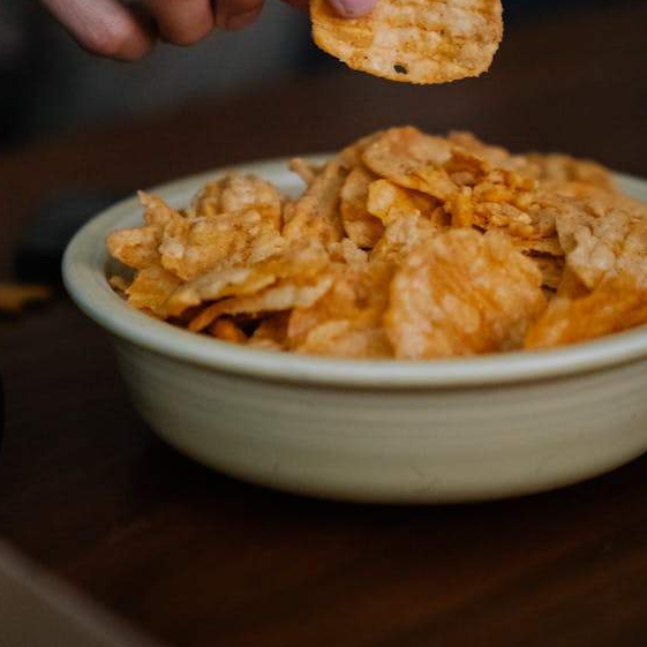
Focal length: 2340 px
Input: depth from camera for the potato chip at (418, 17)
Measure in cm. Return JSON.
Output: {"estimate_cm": 58.4}
